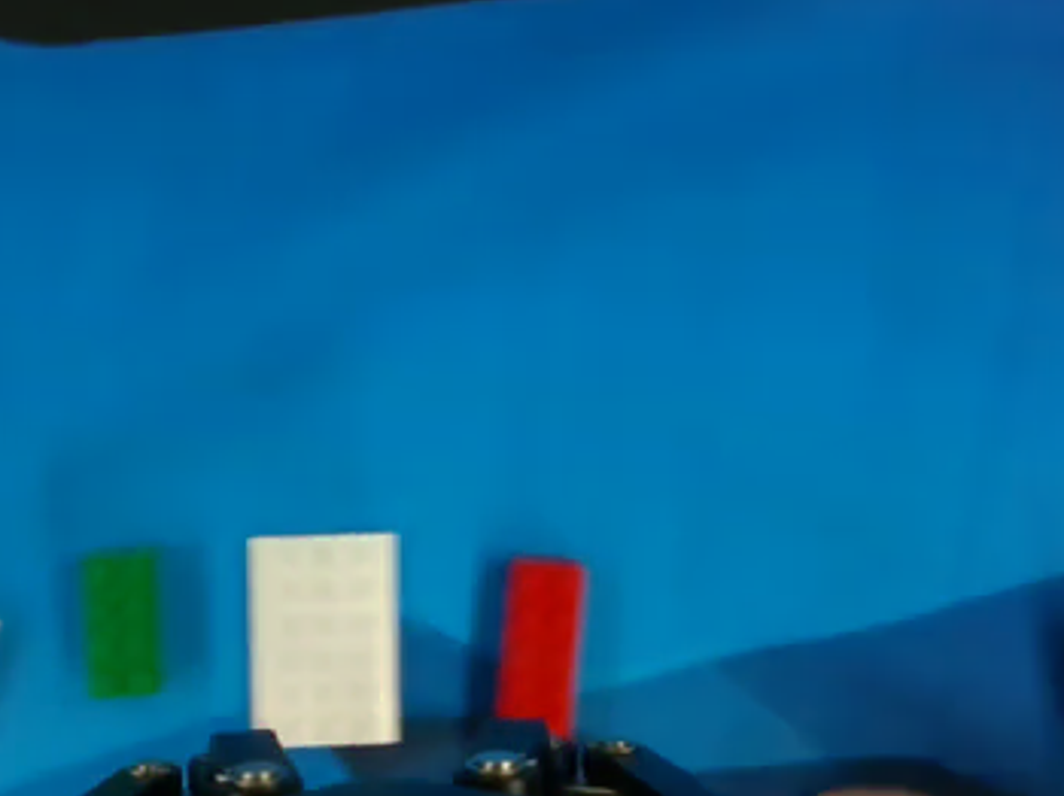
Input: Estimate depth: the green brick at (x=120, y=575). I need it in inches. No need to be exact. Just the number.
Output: 12
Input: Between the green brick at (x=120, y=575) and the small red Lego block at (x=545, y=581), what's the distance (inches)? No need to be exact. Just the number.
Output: 4
